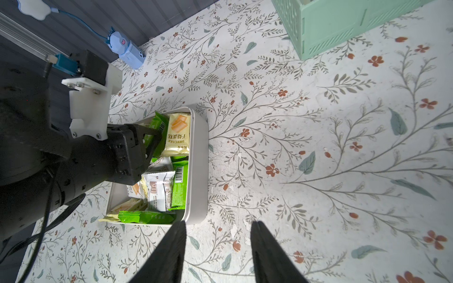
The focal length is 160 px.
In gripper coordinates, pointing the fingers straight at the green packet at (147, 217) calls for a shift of 11.4 cm left and 12.4 cm down.
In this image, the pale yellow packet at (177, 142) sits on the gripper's left.
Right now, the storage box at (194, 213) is 15.6 cm from the gripper tips.
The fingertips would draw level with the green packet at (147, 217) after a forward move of 10.6 cm.
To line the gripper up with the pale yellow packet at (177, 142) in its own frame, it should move 7.6 cm left and 4.0 cm down.
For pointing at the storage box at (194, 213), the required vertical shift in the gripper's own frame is down.
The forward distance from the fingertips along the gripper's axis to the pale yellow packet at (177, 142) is 18.0 cm.
